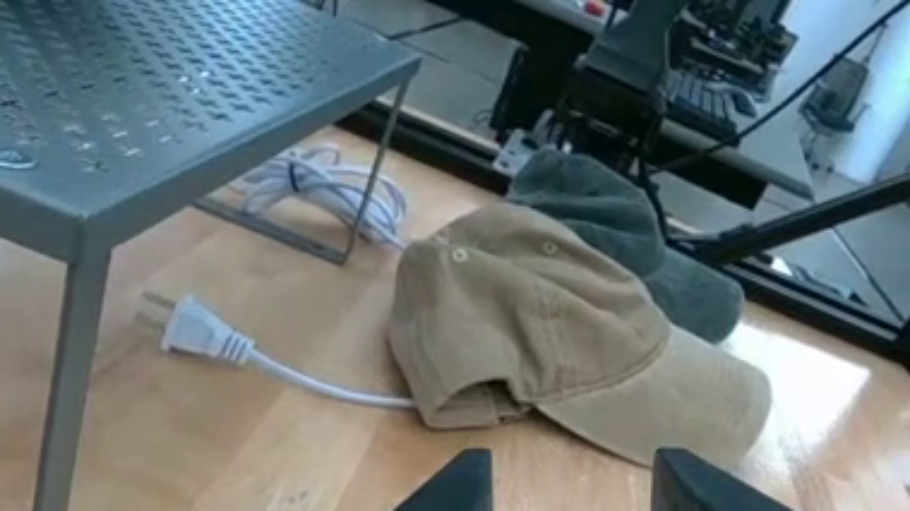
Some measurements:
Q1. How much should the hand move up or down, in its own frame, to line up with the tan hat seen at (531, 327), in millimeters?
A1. It's 69 millimeters down.

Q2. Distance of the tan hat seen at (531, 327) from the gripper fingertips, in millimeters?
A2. Looks like 273 millimeters.

